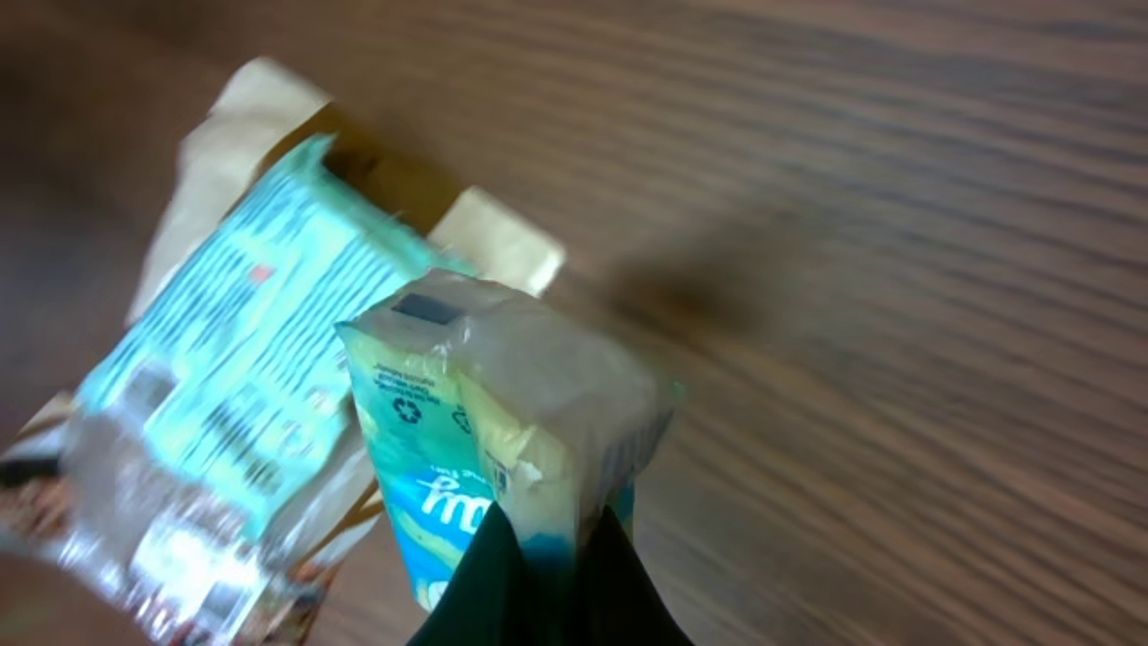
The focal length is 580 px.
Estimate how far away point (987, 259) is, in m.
0.169
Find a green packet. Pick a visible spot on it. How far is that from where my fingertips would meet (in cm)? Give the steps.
Where the fingertips would meet: at (567, 534), depth ≈ 9.5 cm
Green packet: at (221, 377), depth ≈ 19.5 cm
Ahead = object depth - fingertip depth = 19.5 - 9.5 = 10.0 cm
Right of the fingertips ≈ -11.7 cm
Down from the fingertips ≈ -1.6 cm
Distance = √(ahead² + right² + down²) = √(10.0² + (-11.7)² + (-1.6)²) = 15.5 cm
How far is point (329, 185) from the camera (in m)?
0.190
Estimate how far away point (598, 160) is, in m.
0.199
